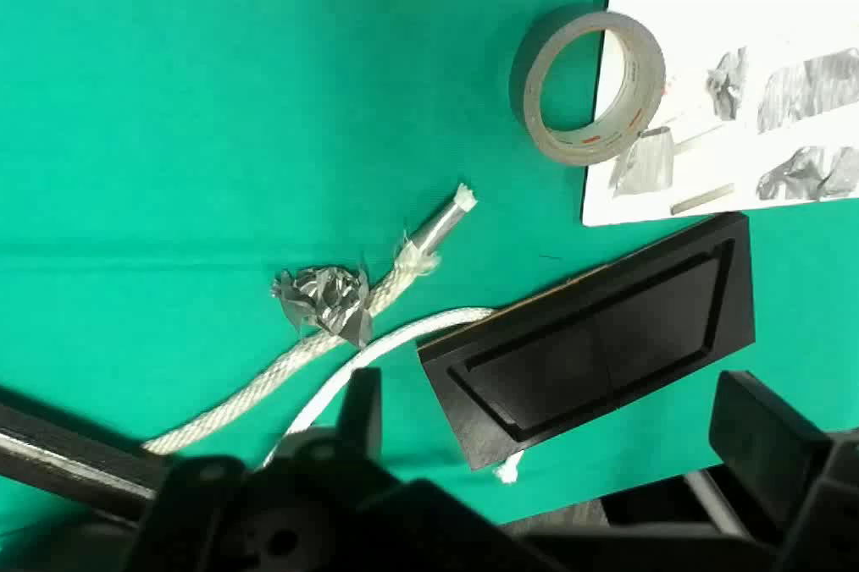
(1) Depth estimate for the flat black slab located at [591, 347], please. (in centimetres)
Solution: 56.8 centimetres
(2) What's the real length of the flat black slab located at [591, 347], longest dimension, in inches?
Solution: 12.2 inches
